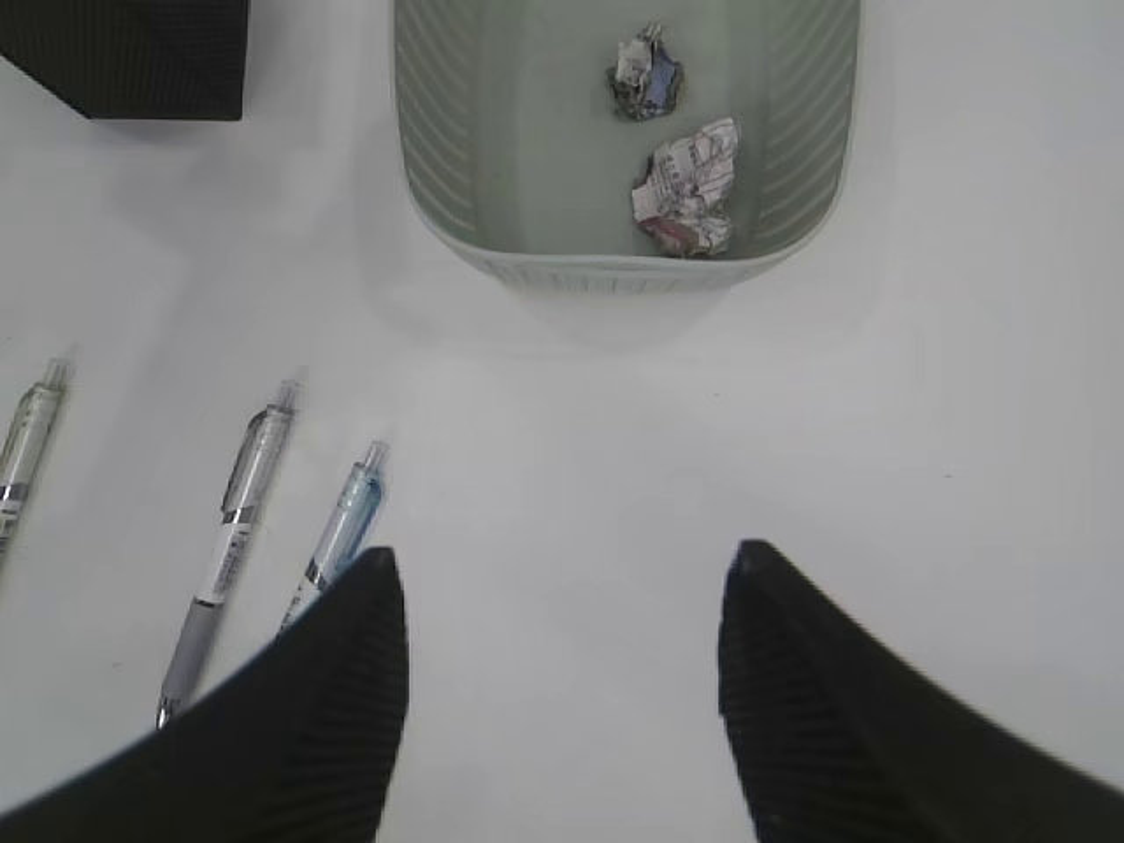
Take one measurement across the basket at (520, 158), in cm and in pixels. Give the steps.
Physical size ≈ 15.1 cm
Edge pixels: (401, 146), (847, 146)
Size in pixels = 847 - 401 = 446 px
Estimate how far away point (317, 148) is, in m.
0.388
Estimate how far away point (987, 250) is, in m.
0.373
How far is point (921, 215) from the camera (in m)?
0.376
